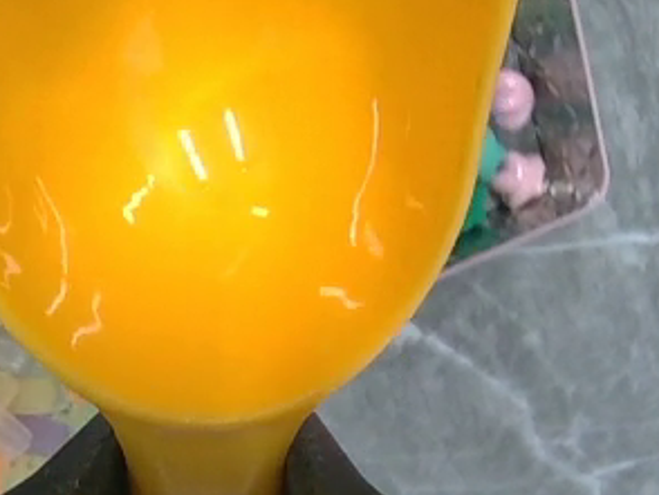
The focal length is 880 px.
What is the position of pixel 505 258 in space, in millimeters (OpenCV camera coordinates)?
(77, 6, 402)

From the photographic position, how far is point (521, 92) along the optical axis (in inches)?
14.31

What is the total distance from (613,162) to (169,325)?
34.8 cm

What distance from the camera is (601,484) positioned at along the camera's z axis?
446 mm

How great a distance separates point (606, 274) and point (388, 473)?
13.6cm

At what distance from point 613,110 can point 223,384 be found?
342mm

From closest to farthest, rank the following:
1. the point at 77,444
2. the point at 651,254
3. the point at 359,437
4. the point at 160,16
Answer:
the point at 160,16
the point at 77,444
the point at 359,437
the point at 651,254

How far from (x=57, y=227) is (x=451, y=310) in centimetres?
31.8

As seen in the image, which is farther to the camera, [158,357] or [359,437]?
[359,437]

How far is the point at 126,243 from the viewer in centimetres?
9.3

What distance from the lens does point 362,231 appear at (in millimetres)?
97

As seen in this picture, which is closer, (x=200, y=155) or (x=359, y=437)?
(x=200, y=155)

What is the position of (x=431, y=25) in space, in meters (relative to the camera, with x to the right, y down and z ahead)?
(0.010, -0.022, 0.089)

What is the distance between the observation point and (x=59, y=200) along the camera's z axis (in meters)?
0.091

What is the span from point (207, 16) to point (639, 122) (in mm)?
359

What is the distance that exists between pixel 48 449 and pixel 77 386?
256mm

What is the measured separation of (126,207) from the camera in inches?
3.60

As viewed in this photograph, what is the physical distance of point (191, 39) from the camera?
0.086m

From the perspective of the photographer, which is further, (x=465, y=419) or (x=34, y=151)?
(x=465, y=419)

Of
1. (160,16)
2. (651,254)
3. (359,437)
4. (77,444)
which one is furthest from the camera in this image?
(651,254)

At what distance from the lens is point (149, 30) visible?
0.085 m

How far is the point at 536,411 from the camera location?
1.392 feet

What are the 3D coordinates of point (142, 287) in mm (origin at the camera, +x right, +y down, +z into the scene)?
(-21, 4, 95)
